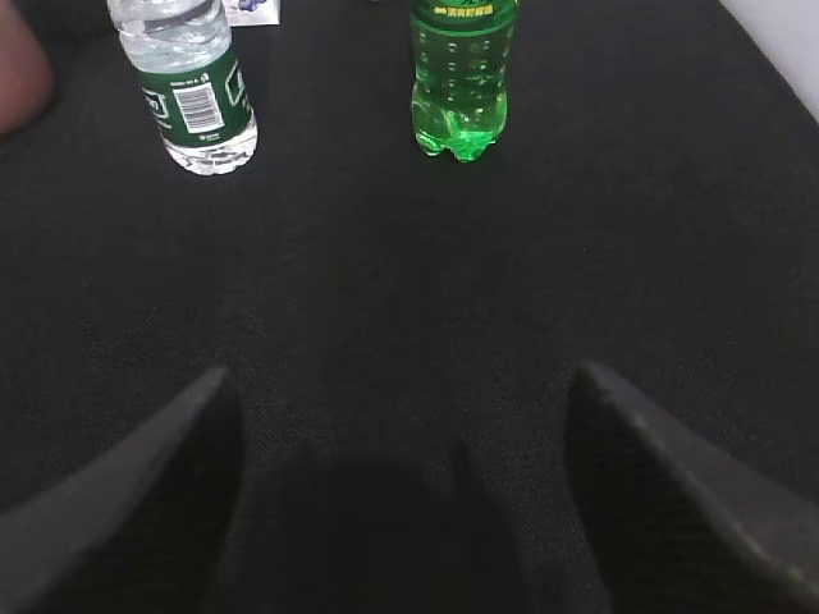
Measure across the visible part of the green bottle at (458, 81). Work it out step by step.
Physical size ≈ 5.8 cm
Edges: (413, 81), (507, 81)
Size in pixels = 507 - 413 = 94 px
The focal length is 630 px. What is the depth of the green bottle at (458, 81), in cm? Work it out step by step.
Distance from the camera = focal length · physical size / size in pixels = 630 · 5.8 / 94 = 38.9 cm
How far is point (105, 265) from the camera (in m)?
0.362
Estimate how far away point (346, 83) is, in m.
0.471
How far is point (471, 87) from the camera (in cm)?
37.9
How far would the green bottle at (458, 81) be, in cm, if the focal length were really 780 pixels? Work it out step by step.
Distance from the camera = focal length · physical size / size in pixels = 780 · 5.8 / 94 = 48.1 cm
